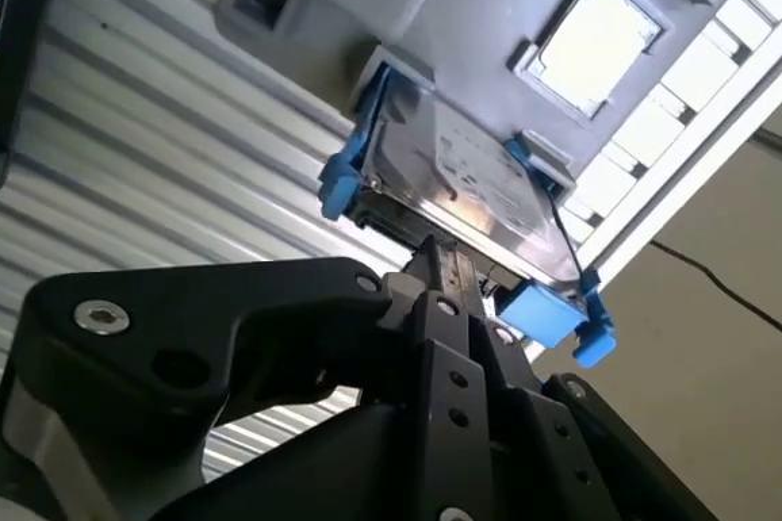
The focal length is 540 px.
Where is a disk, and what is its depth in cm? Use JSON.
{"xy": [466, 184], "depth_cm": 21.5}
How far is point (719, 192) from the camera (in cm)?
122.3
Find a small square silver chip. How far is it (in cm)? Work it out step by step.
Location: (594, 45)
Edges: (557, 24), (624, 73)
Apparent size = sqrt((624 - 557)^2 + (73 - 24)^2) = 83 px
True size ≈ 4.4 cm
Depth = focal length * true size / apparent size = 540 * 4.4 / 83 = 28.6 cm
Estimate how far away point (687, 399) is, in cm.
162.0
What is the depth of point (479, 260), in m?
0.188
